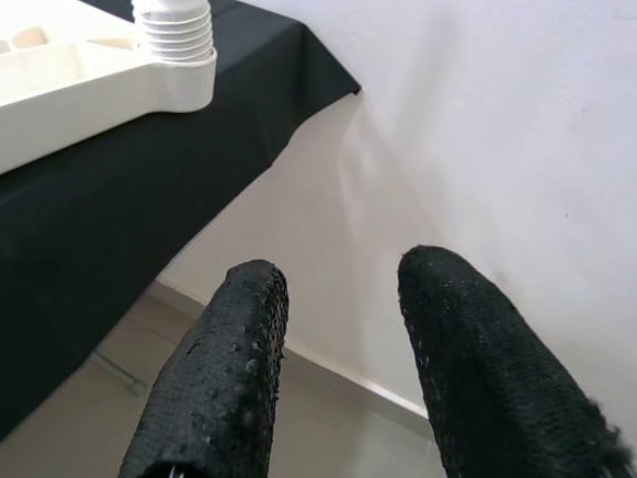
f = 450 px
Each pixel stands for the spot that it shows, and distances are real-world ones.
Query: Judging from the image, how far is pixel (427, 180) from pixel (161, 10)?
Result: 36.0 centimeters
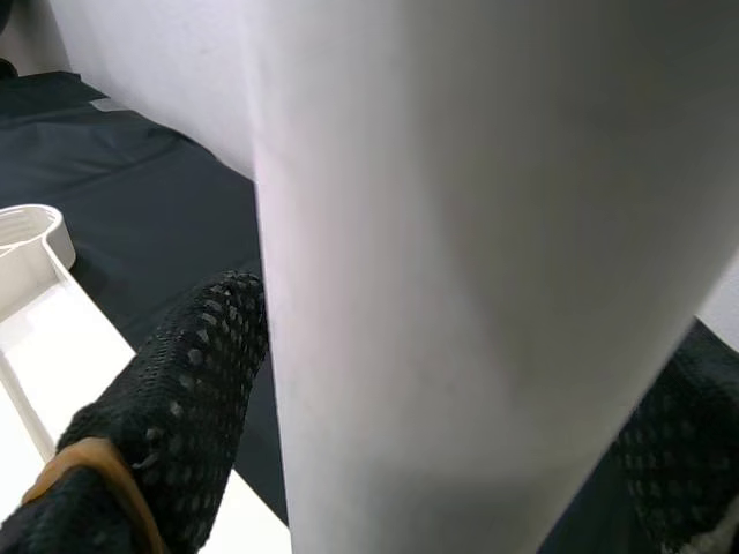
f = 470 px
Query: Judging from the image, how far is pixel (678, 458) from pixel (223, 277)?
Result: 7.5 centimeters
